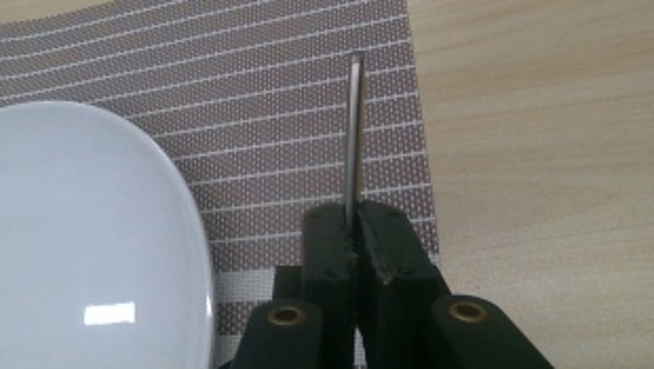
Operator: What's the camera depth reading for the spot at pixel (372, 1)? Spell it out.
Robot: twenty centimetres
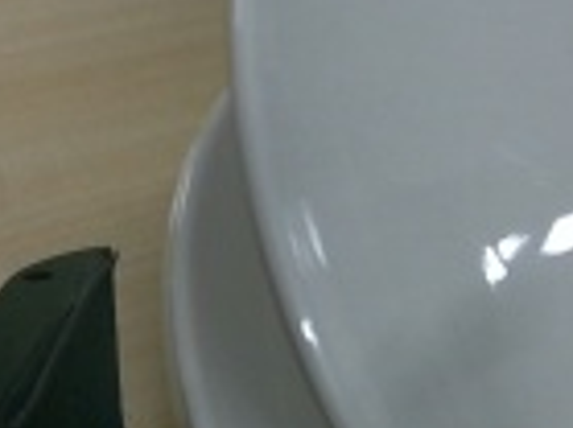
Operator: What's the camera depth reading for the spot at pixel (68, 39)? Spell it out.
Robot: twenty centimetres
